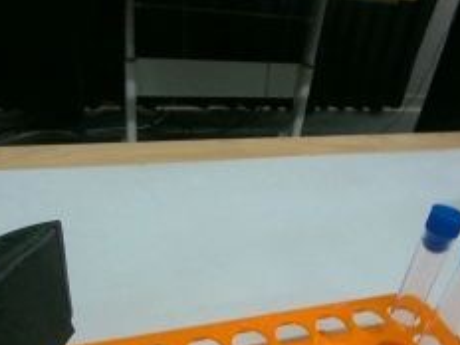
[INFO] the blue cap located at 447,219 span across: 1.4cm
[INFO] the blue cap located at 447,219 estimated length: 2.2cm
